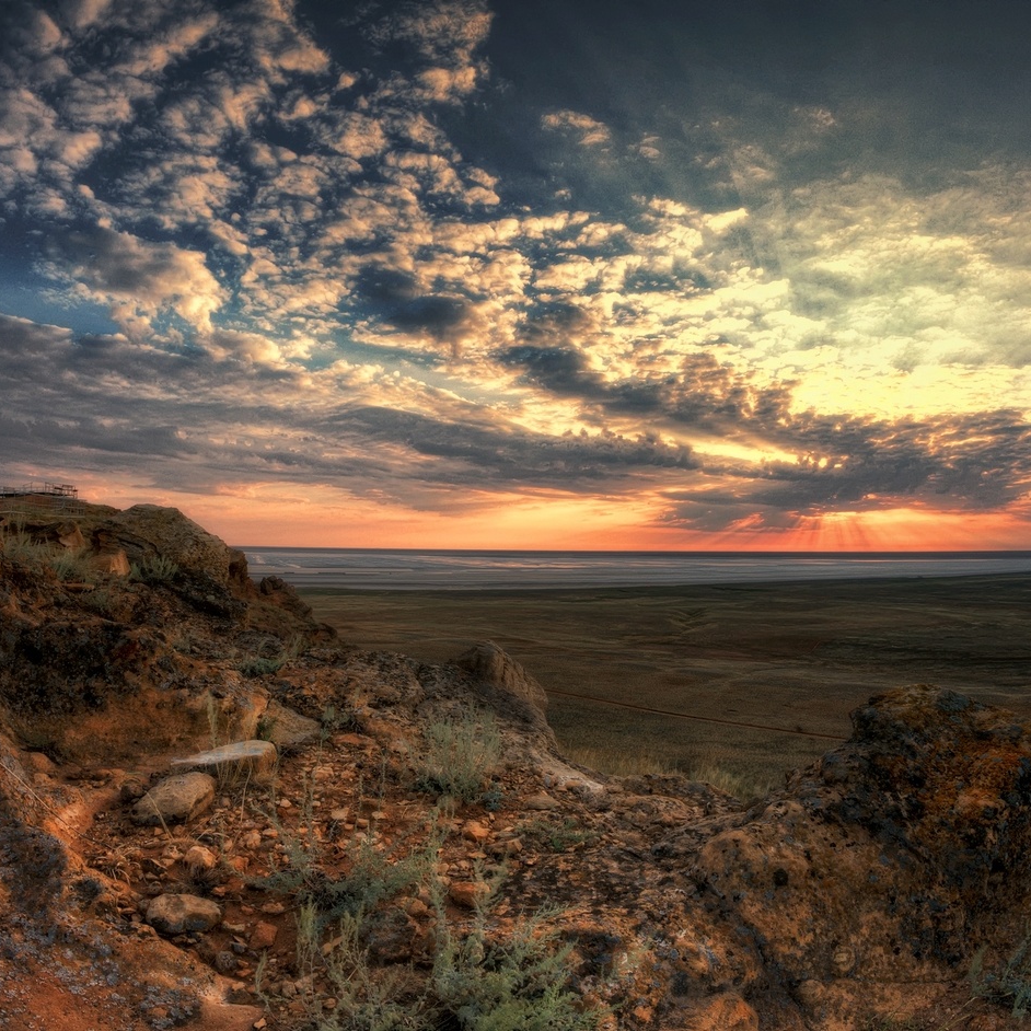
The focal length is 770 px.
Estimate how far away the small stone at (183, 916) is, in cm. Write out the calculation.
Endpoints: (145, 915), (222, 915)
Actual size ~ 33.7 cm
Apparent size = 222 - 145 = 77 px
Depth = focal length * actual size / apparent size = 770 * 33.7 / 77 = 337.0 cm
